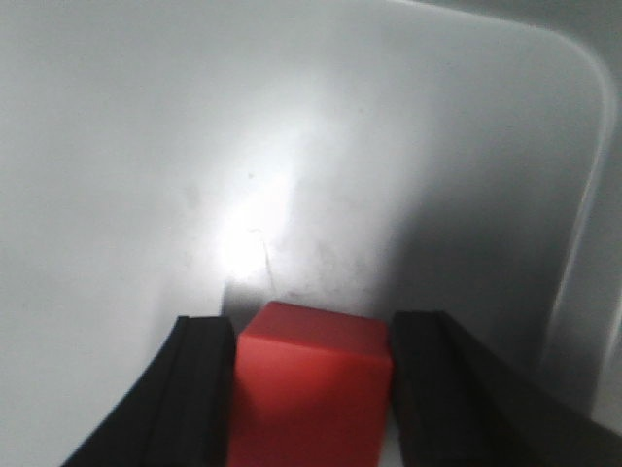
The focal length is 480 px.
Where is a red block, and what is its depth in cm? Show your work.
Position in the image: (312, 379)
Edge pixels: (234, 383), (388, 395)
Size in pixels = √((388 - 234)² + (395 - 383)²) = 154 px
Actual size ≈ 3.3 cm
Depth = focal length · actual size / size in pixels = 480 · 3.3 / 154 = 10.3 cm
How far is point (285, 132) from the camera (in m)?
0.153
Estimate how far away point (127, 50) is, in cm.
15.8
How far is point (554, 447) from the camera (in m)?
0.066
